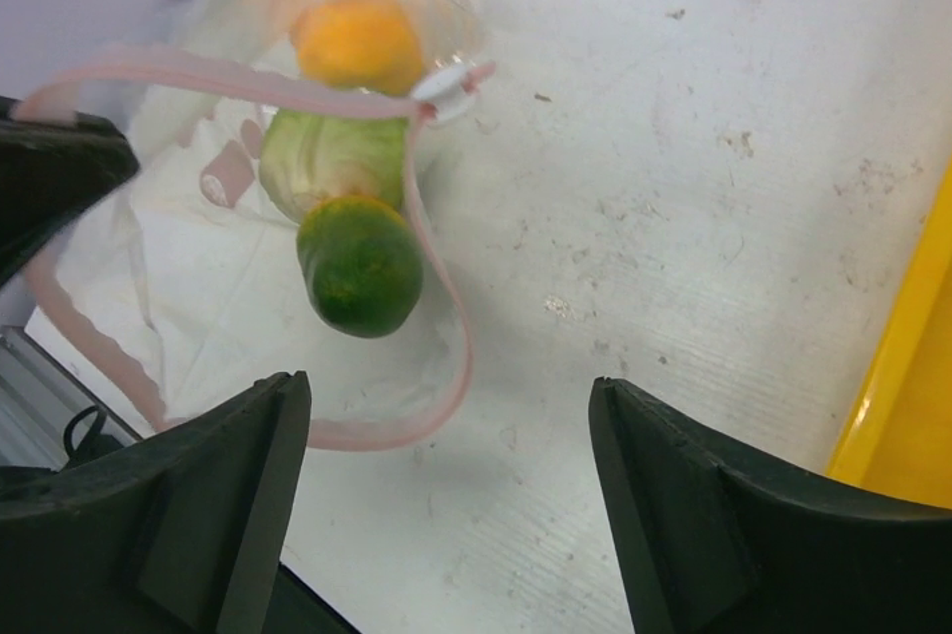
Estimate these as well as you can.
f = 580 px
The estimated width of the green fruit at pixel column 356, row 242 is 5.3 cm.
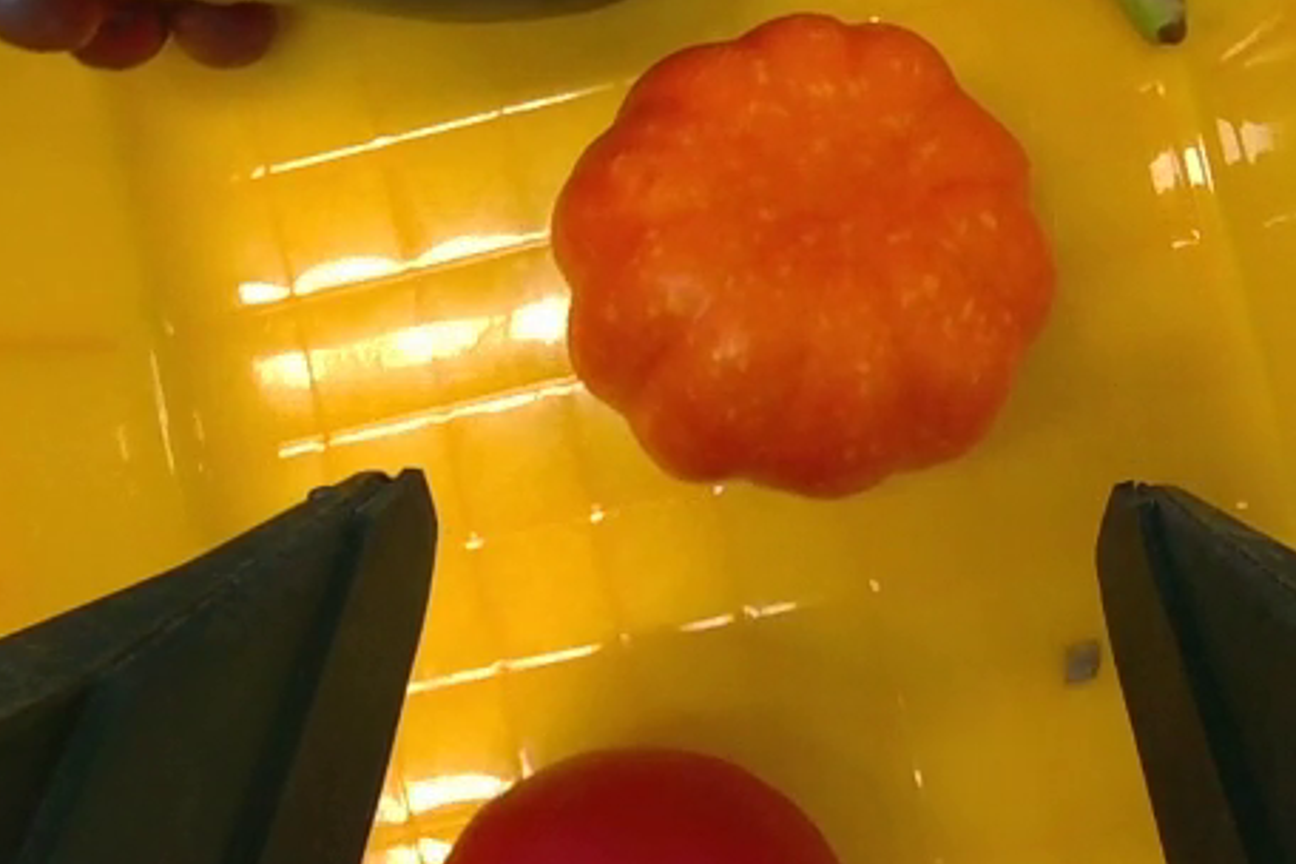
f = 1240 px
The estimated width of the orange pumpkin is 7.6 cm.
